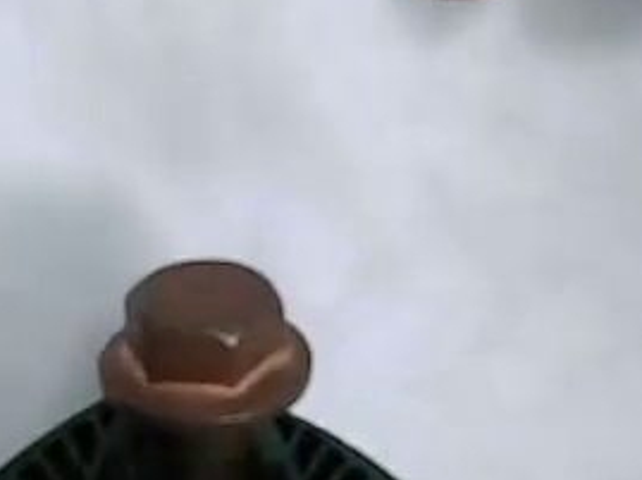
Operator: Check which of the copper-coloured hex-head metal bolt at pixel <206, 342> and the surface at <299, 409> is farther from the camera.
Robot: the surface at <299, 409>
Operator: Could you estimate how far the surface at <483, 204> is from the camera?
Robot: 132 millimeters
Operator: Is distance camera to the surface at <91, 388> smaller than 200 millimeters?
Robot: yes
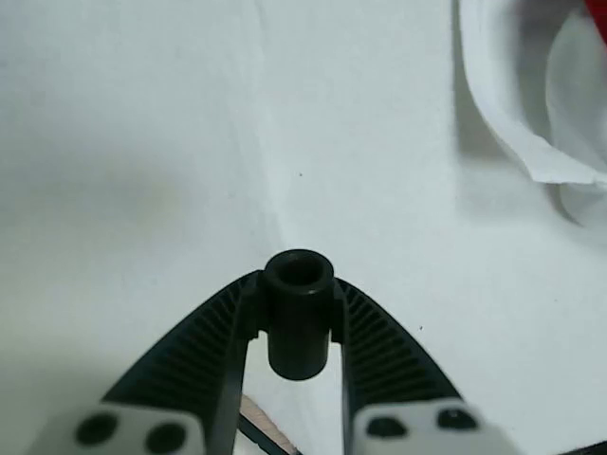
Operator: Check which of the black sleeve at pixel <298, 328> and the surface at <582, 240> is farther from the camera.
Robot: the surface at <582, 240>
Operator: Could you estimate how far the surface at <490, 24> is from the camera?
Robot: 224 millimeters
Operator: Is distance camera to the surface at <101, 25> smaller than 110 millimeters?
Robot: no
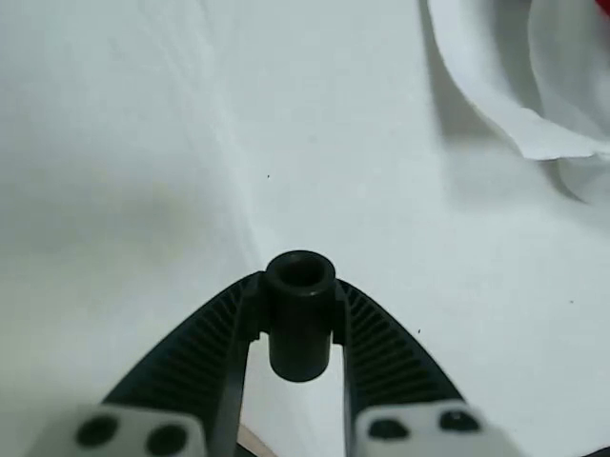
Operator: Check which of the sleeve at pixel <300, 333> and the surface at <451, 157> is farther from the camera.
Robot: the surface at <451, 157>
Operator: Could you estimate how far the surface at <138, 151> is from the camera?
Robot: 199 millimeters
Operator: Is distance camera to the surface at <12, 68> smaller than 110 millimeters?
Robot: no
